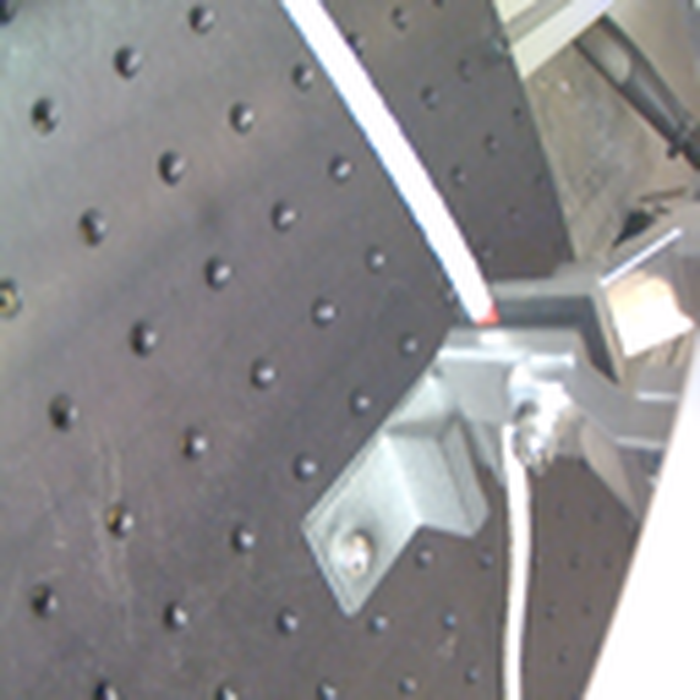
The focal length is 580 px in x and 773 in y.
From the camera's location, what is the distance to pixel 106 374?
0.431ft

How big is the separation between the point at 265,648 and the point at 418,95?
0.144m

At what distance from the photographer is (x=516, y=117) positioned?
9.15 inches

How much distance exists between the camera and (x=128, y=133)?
5.32 inches

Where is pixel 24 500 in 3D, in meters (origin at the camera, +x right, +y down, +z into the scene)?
(-0.074, 0.025, 0.119)

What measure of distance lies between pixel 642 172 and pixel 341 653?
22.48 inches

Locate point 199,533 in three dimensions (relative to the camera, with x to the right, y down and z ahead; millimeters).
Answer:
(-38, 35, 145)

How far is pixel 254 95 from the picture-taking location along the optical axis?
0.156 m

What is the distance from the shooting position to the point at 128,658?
0.132 meters

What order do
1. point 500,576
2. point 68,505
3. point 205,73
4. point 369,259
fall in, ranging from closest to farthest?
point 68,505 → point 205,73 → point 369,259 → point 500,576

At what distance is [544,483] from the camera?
9.24 inches

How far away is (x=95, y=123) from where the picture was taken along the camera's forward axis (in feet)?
0.426

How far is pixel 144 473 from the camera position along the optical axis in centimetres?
13.7

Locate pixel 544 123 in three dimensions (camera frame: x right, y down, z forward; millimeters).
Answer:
(169, -149, 467)

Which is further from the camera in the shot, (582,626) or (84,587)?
(582,626)

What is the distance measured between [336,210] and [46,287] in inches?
3.35

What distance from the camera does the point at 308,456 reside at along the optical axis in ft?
0.542

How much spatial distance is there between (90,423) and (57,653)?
4.3 cm

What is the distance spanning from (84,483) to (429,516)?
10.4 cm

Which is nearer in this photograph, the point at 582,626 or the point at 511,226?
the point at 511,226

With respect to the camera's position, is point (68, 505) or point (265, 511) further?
point (265, 511)

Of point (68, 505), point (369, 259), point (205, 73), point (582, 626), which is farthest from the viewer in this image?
point (582, 626)

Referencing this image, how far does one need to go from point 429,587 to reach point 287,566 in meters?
0.058
